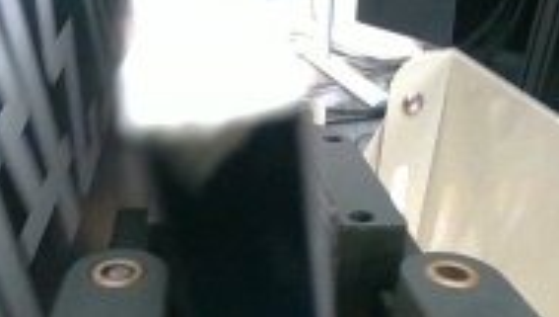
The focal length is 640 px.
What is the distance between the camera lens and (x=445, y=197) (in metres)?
0.287

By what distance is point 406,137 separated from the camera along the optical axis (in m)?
0.282

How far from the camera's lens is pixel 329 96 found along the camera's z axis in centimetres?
204.4

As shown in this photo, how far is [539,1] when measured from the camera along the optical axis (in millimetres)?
1592

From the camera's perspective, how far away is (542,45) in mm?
1626

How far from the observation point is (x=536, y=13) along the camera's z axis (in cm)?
161.5

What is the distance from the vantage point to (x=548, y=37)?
5.261 feet
